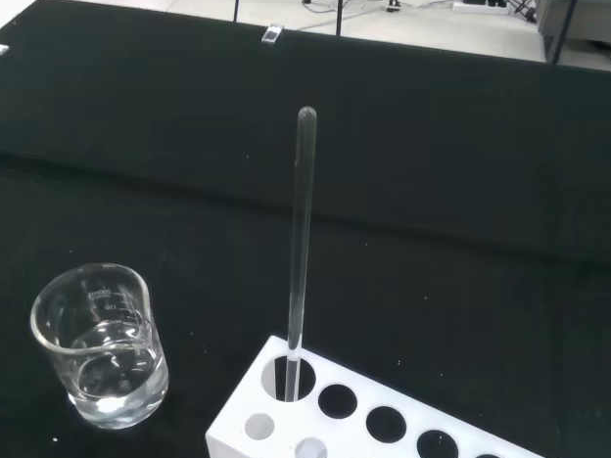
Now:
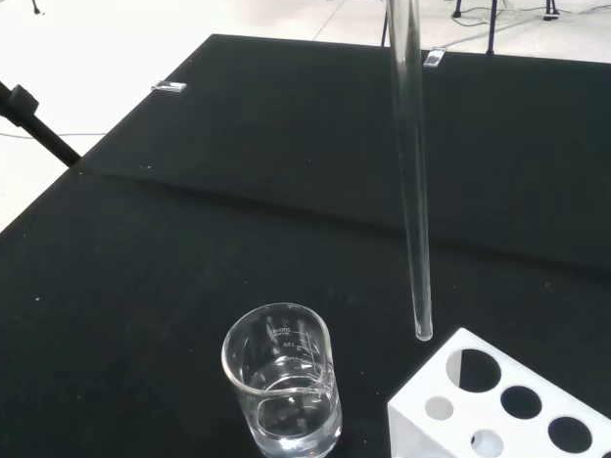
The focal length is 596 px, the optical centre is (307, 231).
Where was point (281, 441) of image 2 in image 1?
[101, 403]
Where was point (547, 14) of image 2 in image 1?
[390, 5]
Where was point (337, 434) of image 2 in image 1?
[163, 392]
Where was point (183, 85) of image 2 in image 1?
[6, 48]
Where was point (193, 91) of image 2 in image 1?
[17, 55]
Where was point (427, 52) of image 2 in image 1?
[266, 28]
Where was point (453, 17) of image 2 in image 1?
[304, 2]
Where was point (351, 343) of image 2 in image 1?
[181, 307]
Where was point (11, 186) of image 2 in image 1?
out of view
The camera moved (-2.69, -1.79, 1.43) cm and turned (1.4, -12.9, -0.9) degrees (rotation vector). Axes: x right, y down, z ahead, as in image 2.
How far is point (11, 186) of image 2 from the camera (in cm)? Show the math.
Match in image 1: out of view, so can't triangulate
Estimated depth ≈ 191.3 cm
